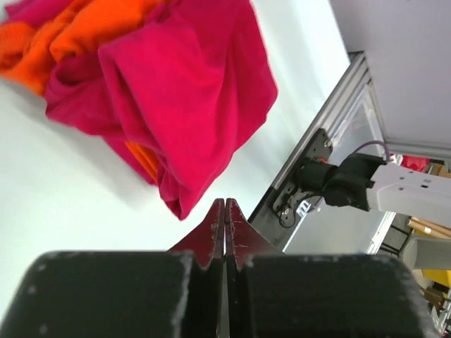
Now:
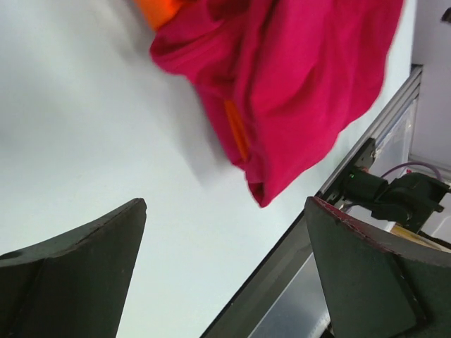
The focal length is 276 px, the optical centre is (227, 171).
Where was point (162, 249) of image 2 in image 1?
hidden
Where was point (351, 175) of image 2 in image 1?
[303, 167]
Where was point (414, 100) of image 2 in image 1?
[366, 85]
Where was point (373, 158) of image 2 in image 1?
[329, 147]
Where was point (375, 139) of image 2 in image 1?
[326, 129]
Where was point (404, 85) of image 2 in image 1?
[347, 73]
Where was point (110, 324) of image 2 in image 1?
on the gripper
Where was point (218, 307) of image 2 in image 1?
hidden
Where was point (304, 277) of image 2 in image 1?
hidden
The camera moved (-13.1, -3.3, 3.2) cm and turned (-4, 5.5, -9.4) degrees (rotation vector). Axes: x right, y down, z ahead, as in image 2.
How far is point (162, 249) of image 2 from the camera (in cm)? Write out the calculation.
In image 1: hidden, so can't triangulate
Estimated depth ≈ 28.3 cm
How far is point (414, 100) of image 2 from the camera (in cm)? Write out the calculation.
In image 1: (366, 85)
Lens distortion: small
Without the rotation = (366, 85) rotated by (4, -5.5, 9.4) degrees = (350, 89)
Shift in x = 350 − 414 = -64 px
Pixels from centre = 350 − 227 = 123 px
Depth = (focal length × move right − pixels from centre × move ahead) / shift = (276 × (-13.1) − 123 × 3.2) / (-64) = (-3615.6 − 393.6) / (-64) = -4009.2 / (-64) = 62.6 cm
